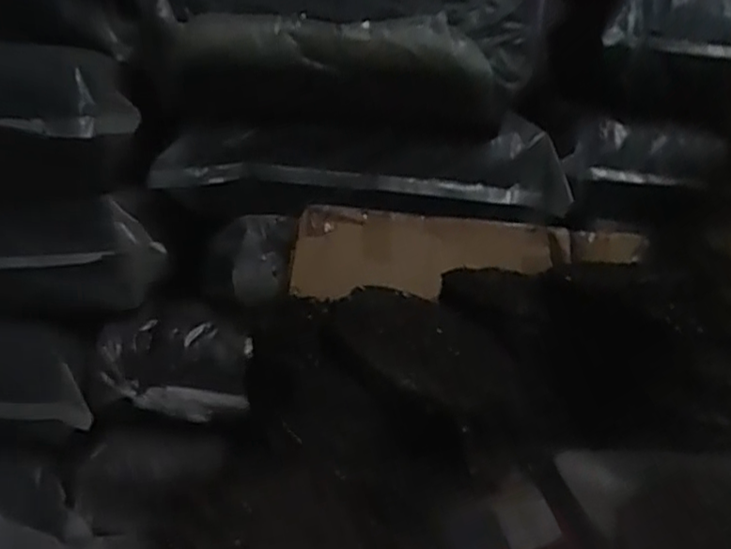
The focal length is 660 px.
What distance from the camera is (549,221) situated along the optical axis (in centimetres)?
105.6

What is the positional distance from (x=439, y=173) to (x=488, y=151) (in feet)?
0.28

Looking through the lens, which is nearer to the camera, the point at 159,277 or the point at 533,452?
the point at 533,452

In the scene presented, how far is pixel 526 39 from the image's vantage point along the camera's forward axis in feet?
3.07

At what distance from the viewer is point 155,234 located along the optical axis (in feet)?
3.37

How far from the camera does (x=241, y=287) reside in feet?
3.47

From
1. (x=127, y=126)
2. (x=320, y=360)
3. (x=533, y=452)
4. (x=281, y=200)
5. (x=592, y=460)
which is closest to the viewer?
(x=592, y=460)

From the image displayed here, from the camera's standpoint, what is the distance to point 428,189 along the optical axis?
3.428 ft

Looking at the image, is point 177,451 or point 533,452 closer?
point 533,452

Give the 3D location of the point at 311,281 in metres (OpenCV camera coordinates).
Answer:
(-0.090, 0.012, 1.100)

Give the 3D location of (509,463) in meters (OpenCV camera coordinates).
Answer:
(0.167, 0.219, 0.764)

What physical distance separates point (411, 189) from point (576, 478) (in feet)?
1.83

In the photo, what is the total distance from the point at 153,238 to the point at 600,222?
712 millimetres

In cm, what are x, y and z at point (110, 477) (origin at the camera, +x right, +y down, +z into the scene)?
(-40.9, 32.5, 106.0)

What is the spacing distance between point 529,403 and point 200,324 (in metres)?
0.57

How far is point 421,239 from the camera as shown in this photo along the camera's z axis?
1.04m

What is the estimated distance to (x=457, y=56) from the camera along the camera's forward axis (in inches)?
34.83

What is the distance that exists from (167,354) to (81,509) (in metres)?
0.28

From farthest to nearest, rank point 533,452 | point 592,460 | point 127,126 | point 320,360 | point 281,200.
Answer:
1. point 281,200
2. point 127,126
3. point 533,452
4. point 320,360
5. point 592,460

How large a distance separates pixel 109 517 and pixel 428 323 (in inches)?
26.21

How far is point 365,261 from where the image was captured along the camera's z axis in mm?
1080

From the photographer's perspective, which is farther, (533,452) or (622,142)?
(622,142)

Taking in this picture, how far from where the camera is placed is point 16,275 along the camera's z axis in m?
1.03
